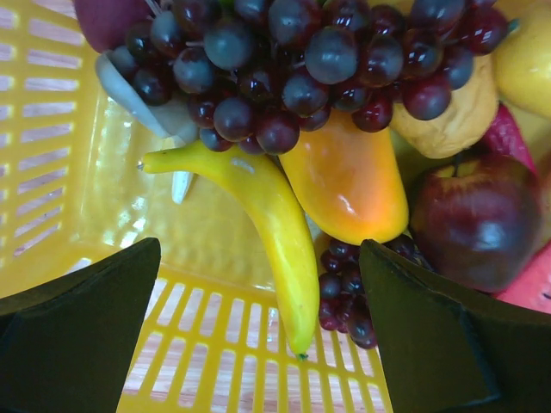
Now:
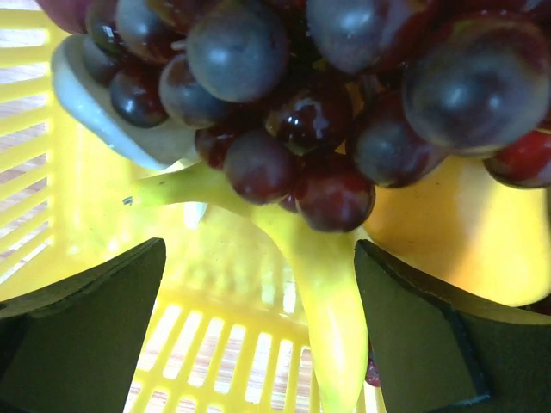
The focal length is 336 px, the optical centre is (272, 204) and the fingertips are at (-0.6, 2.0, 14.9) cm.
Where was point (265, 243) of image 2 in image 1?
[236, 218]
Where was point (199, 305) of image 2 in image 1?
[183, 278]
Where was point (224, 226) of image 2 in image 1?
[202, 206]
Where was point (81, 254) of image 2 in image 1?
[81, 241]
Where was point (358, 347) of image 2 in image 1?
[310, 282]
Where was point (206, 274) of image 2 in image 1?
[188, 252]
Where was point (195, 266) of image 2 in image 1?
[179, 245]
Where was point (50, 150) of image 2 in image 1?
[70, 145]
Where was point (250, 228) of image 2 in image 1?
[223, 204]
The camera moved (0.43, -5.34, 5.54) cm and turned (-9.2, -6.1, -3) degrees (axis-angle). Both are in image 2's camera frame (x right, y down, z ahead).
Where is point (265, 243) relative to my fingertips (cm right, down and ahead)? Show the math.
In image 1: (236, 218)
Lens distortion: small
With the camera's turn undone = (236, 218) rotated by (9.2, 6.1, 3) degrees = (273, 163)
Shift in y = 163 - 243 = -80 px
Pixels from centre = 163 - 204 = -41 px
Depth = (focal length · move down - pixels from centre · move ahead) / shift = (336 · (-5.34) - (-41) · 5.54) / (-80) = (-1794.24 - (-227.14)) / (-80) = -1567.1 / (-80) = 19.6 cm
Right of the camera = (x - centre x) · depth / focal length = (265 - 272) · 19.6 / 336 = -0.4 cm
Down from the camera = (y - centre y) · depth / focal length = (243 - 204) · 19.6 / 336 = 2.3 cm
From the fingertips = (right, down, depth) - fingertips = (-0.4, 2.3, 19.6) - (-0.6, 2.0, 14.9) = (0.2, 0.3, 4.7) cm
Between the fingers? no
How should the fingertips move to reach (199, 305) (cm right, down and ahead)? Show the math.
In image 1: (183, 278)
Lens distortion: small
With the camera's turn undone = (183, 278) rotated by (9.2, 6.1, 3) degrees = (220, 218)
Shift in y = 218 - 305 = -87 px
Pixels from centre = 218 - 204 = 14 px
Depth = (focal length · move down - pixels from centre · move ahead) / shift = (336 · (-5.34) - 14 · 5.54) / (-87) = (-1794.24 - 77.56) / (-87) = -1871.8 / (-87) = 21.5 cm
Right of the camera = (x - centre x) · depth / focal length = (199 - 272) · 21.5 / 336 = -4.7 cm
Down from the camera = (y - centre y) · depth / focal length = (305 - 204) · 21.5 / 336 = 6.5 cm
From the fingertips = (right, down, depth) - fingertips = (-4.7, 6.5, 21.5) - (-0.6, 2.0, 14.9) = (-4.1, 4.5, 6.6) cm
Between the fingers? no
